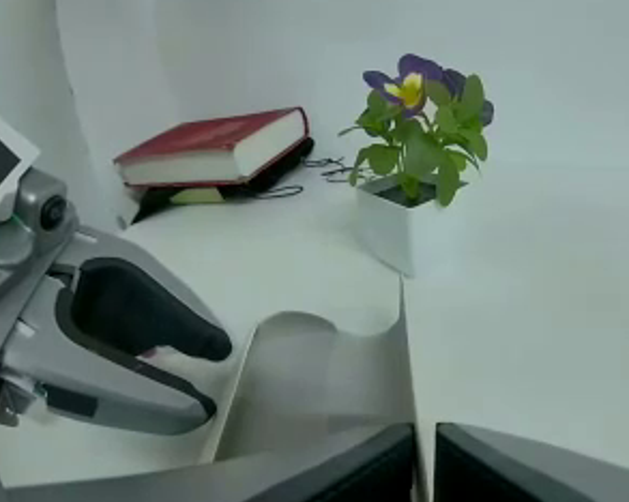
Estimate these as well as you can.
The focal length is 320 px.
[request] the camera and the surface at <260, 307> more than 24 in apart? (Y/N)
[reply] N
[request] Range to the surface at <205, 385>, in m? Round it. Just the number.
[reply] 0.20
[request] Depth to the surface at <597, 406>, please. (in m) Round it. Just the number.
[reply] 0.11
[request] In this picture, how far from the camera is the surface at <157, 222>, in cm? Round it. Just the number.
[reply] 49
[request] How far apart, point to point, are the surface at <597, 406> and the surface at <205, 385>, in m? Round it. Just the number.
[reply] 0.23
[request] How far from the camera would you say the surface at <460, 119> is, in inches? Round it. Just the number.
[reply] 7
